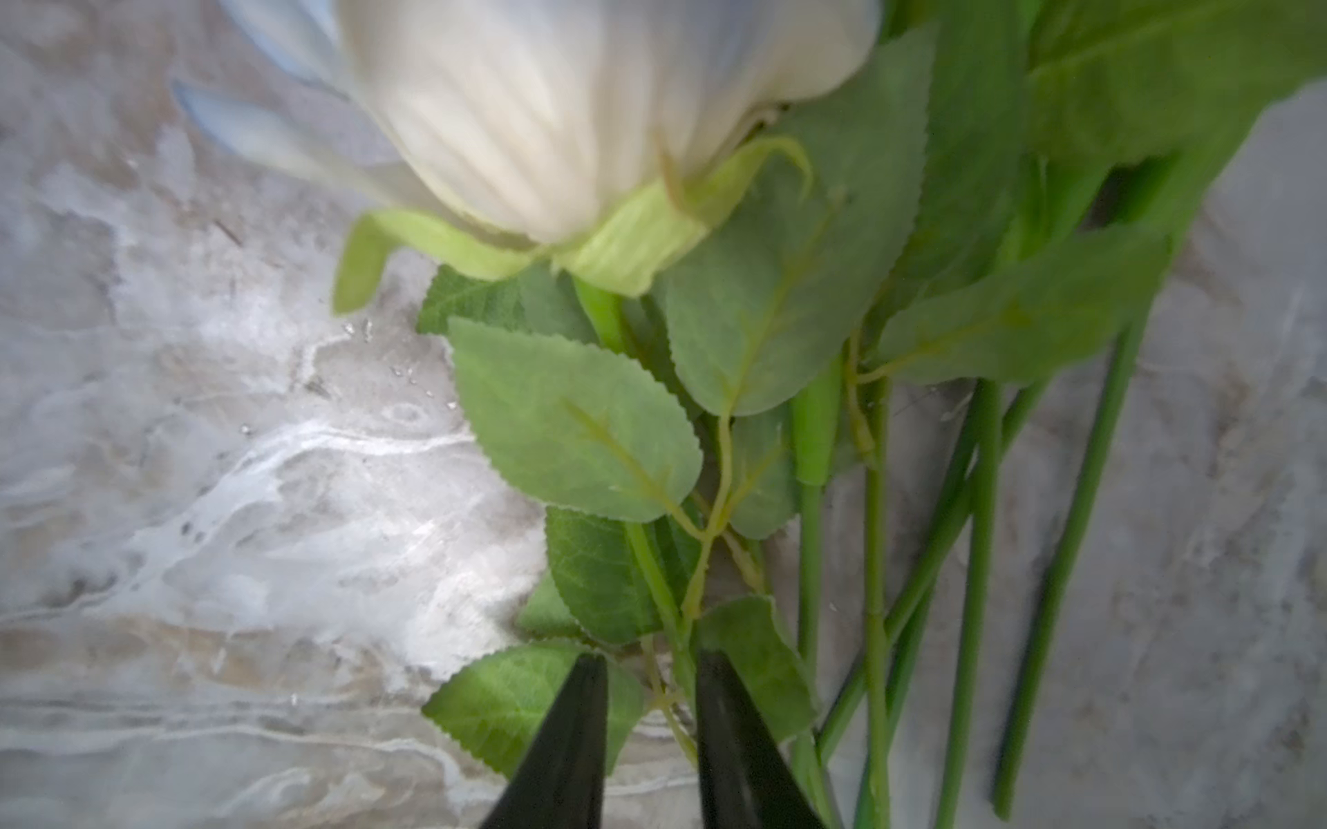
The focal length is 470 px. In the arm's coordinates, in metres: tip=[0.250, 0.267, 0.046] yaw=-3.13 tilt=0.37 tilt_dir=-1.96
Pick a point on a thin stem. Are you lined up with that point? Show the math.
Thin stem: at (1052, 594)
Where the gripper would land: (646, 632)
Gap right in the image ≈ 0.133 m
Gap up in the image ≈ -0.008 m (as if seen from straight overhead; perspective puts the point's pixel above the landing spot)
Image right, in the arm's axes = (cos(yaw), sin(yaw)) = (cos(-3.13), sin(-3.13)) = (-1.000, -0.012)
Image up, in the arm's axes = (-sin(yaw), cos(yaw)) = (0.012, -1.000)
Move = gap right × image right + gap up × image up = 0.133 × (-1.000, -0.012) + (-0.008) × (0.012, -1.000) = (-0.133, 0.006) m
Goal = tip + move = (0.250, 0.267) + (-0.133, 0.006) = (0.117, 0.273) m
Distance to move = √((-0.133)² + 0.006²) = 0.133 m
Lined up (within 0.02 m)? 0.133 ≥ 0.02, so no
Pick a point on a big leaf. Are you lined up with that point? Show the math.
Big leaf: at (767, 298)
Where the gripper would land: (646, 632)
Gap right in the image ≈ 0.019 m
Gap up in the image ≈ 0.072 m
Image right, in the arm's axes = (cos(yaw), sin(yaw)) = (cos(-3.13), sin(-3.13)) = (-1.000, -0.012)
Image up, in the arm's axes = (-sin(yaw), cos(yaw)) = (0.012, -1.000)
Move = gap right × image right + gap up × image up = 0.019 × (-1.000, -0.012) + 0.072 × (0.012, -1.000) = (-0.018, -0.072) m
Goal = tip + move = (0.250, 0.267) + (-0.018, -0.072) = (0.232, 0.195) m
Distance to move = √((-0.018)² + (-0.072)²) = 0.074 m
Lined up (within 0.02 m)? 0.074 ≥ 0.02, so no
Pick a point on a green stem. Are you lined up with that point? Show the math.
Green stem: at (974, 591)
Where the gripper would land: (646, 632)
Gap right in the image ≈ 0.103 m
Gap up in the image ≈ -0.004 m
Image right, in the arm's axes = (cos(yaw), sin(yaw)) = (cos(-3.13), sin(-3.13)) = (-1.000, -0.012)
Image up, in the arm's axes = (-sin(yaw), cos(yaw)) = (0.012, -1.000)
Move = gap right × image right + gap up × image up = 0.103 × (-1.000, -0.012) + (-0.004) × (0.012, -1.000) = (-0.103, 0.003) m
Goal = tip + move = (0.250, 0.267) + (-0.103, 0.003) = (0.147, 0.270) m
Distance to move = √((-0.103)² + 0.003²) = 0.103 m
Lined up (within 0.02 m)? 0.103 ≥ 0.02, so no
